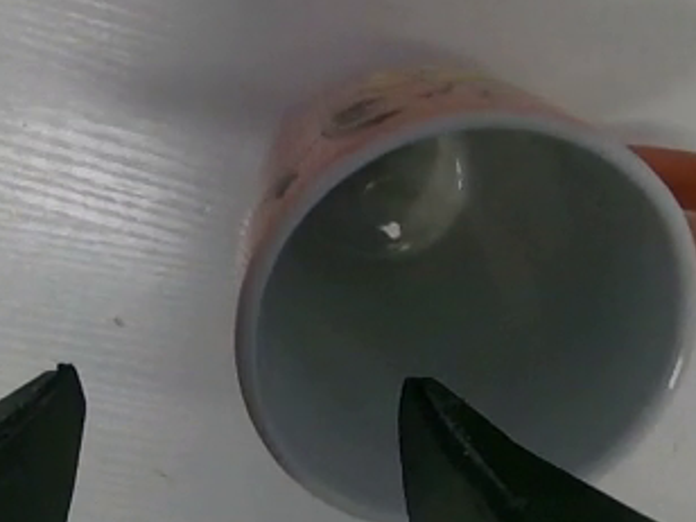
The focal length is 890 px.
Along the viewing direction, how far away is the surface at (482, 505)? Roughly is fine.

~9 cm

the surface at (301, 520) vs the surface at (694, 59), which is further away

the surface at (301, 520)

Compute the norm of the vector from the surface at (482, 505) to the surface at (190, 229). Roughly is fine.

~17 cm

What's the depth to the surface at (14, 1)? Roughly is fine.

~22 cm

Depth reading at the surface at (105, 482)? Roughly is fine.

~28 cm

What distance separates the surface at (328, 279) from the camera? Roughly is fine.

~24 cm

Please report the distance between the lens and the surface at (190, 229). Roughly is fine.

~25 cm

